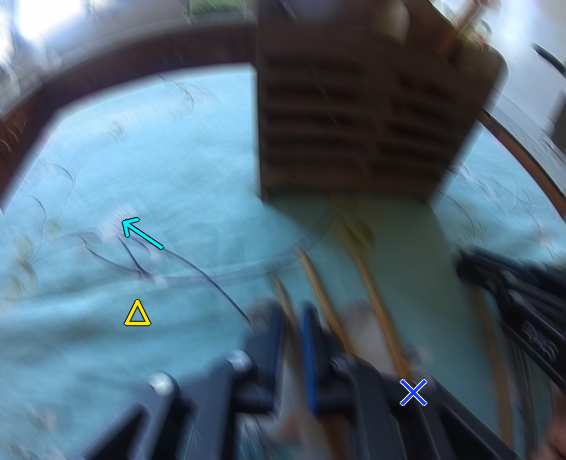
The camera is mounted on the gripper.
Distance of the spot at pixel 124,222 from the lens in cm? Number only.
16
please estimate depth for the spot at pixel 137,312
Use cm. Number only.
12
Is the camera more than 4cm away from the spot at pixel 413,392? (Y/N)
Y
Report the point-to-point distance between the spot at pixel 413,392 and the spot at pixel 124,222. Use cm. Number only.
20
